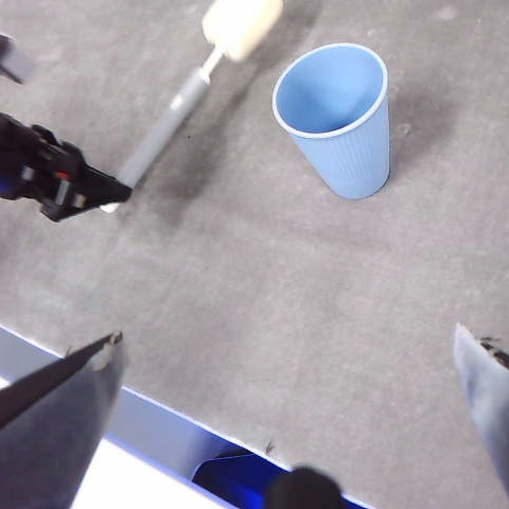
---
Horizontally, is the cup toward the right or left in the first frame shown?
right
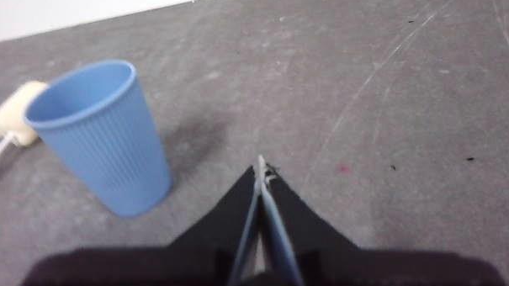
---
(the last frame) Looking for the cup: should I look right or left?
left
